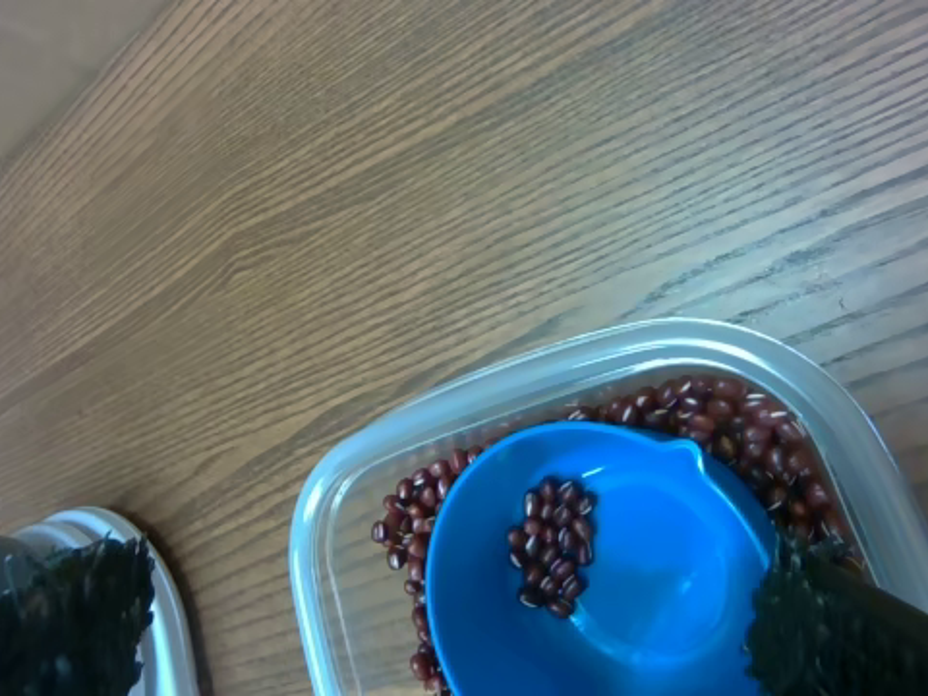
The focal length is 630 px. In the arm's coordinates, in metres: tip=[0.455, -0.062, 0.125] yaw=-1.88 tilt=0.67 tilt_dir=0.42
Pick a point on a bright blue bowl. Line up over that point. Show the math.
Bright blue bowl: pixel (648, 638)
Going straight down, the gripper lands at: (620, 482)
Offset right in the picture ≈ 0.008 m
Offset up in the picture ≈ -0.044 m
Picture right, in the arm's axes = (cos(yaw), sin(yaw)) = (cos(-1.88), sin(-1.88)) = (-0.304, -0.953)
Picture up, in the arm's axes = (-sin(yaw), cos(yaw)) = (0.953, -0.304)
Move = offset right · picture right + offset up · picture up = 0.008 · (-0.304, -0.953) + (-0.044) · (0.953, -0.304) = (-0.044, 0.006) m
New position = tip + move = (0.455, -0.062) + (-0.044, 0.006) = (0.411, -0.056) m
Length of the move = √((-0.044)² + 0.006²) = 0.044 m
Lined up to begin with (within 0.02 m)? 0.044 ≥ 0.02, so no
